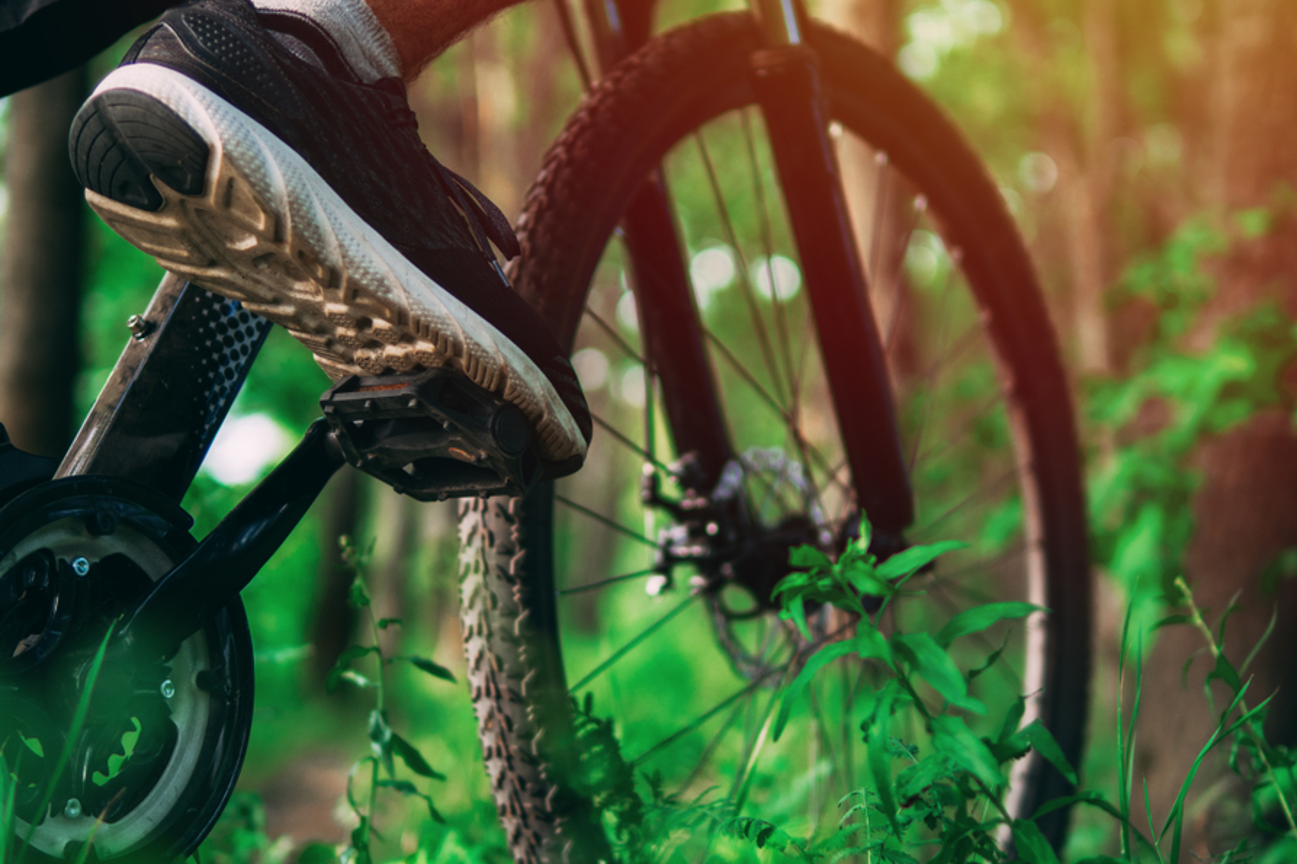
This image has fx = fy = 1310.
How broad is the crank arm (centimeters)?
2.9
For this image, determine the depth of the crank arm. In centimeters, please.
63.2
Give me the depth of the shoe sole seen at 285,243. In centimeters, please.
58.5
